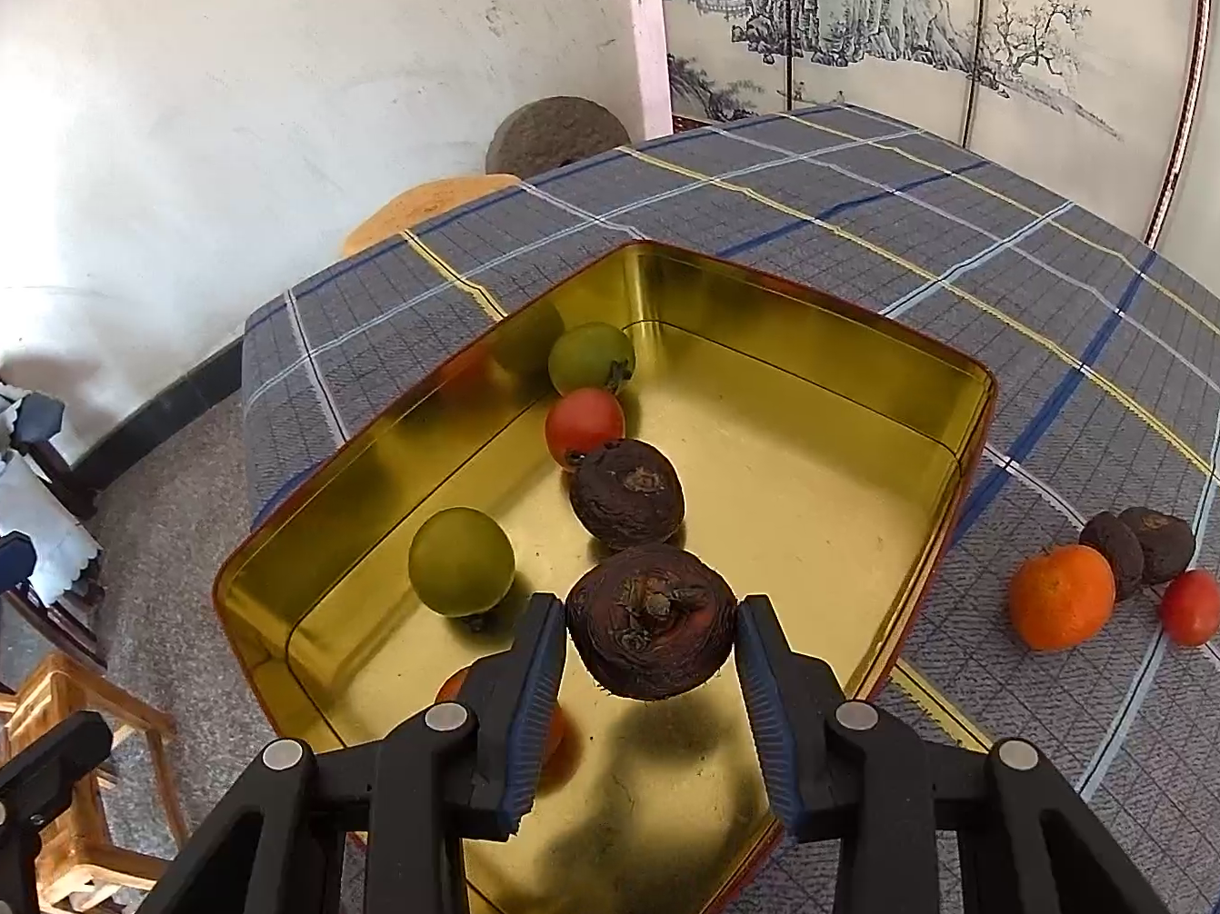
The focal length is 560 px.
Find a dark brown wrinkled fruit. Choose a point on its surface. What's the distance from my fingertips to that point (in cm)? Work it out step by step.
Where the fingertips would meet: pixel (653, 621), depth ≈ 12.9 cm
Dark brown wrinkled fruit: pixel (649, 619), depth ≈ 10.9 cm
Forward = object depth − fingertip depth = 10.9 − 12.9 = -2.0 cm
Right of the fingertips ≈ -0.1 cm
Down from the fingertips ≈ -0.6 cm
Total distance = √(forward² + right² + down²) = √((-2.0)² + (-0.1)² + (-0.6)²) = 2.1 cm
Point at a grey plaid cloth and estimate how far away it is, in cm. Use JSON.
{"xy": [841, 183], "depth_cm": 39.8}
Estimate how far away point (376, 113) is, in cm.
113.8
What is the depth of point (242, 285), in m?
1.21
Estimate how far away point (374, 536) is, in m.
0.20
